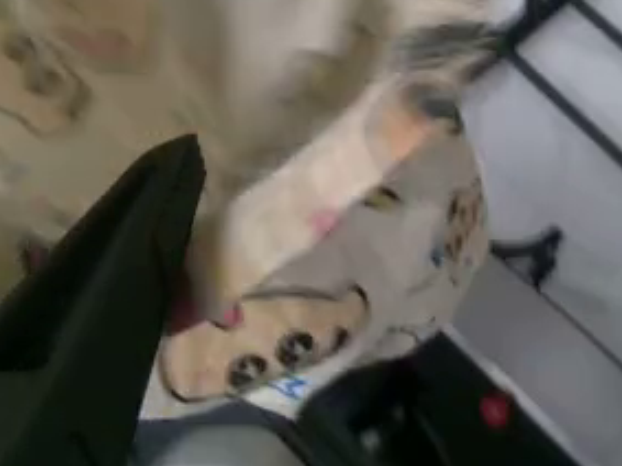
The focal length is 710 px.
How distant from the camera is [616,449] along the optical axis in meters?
0.682

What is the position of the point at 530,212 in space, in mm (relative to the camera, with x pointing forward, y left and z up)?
(1013, -325, 31)

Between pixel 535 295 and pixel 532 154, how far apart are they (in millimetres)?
359

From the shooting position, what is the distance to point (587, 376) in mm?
708

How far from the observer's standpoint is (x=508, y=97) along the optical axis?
3.514ft

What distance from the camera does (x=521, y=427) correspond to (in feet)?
2.337

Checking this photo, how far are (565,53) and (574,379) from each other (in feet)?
1.895

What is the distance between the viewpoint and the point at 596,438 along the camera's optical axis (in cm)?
68.9

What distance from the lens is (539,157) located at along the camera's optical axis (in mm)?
1032

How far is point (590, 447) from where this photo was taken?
27.15 inches

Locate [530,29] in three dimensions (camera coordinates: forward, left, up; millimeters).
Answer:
(1076, -352, 325)

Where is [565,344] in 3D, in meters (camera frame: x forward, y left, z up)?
(0.722, -0.267, -0.116)

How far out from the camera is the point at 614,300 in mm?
951

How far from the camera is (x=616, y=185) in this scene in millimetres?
988

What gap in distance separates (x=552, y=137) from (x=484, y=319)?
1.364 ft
